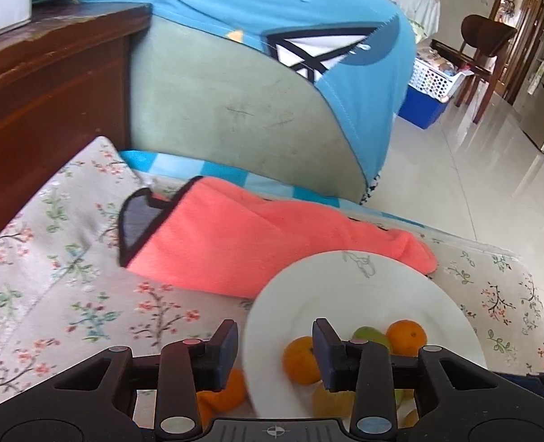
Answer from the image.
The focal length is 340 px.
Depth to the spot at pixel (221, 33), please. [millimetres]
Around 314 millimetres.

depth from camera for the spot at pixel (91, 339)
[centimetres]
About 20.3 centimetres.

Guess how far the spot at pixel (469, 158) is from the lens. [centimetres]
Looks like 152.8 centimetres.

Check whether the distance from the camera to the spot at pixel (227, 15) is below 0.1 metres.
no

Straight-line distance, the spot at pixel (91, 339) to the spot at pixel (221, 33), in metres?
It's about 0.312 metres.

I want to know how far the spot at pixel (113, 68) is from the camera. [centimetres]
About 31.7 centimetres from the camera.

